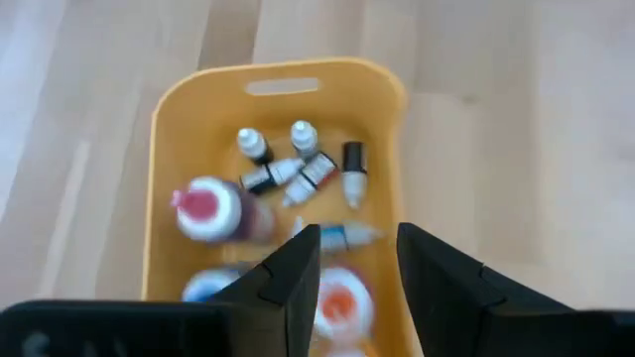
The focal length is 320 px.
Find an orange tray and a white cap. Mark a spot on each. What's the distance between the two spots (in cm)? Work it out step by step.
Orange tray: pixel (351, 108), depth: about 21.8 cm
White cap: pixel (208, 204), depth: about 13.7 cm
Difference across the image: about 9.1 cm
Depth difference = 21.8 - 13.7 = 8.1 cm
Straight-line distance = sqrt(difference across the image^2 + depth difference^2) = sqrt(9.1^2 + 8.1^2) = 12.2 cm
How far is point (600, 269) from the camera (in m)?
0.217
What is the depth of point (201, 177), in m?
0.210
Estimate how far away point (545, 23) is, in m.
0.259
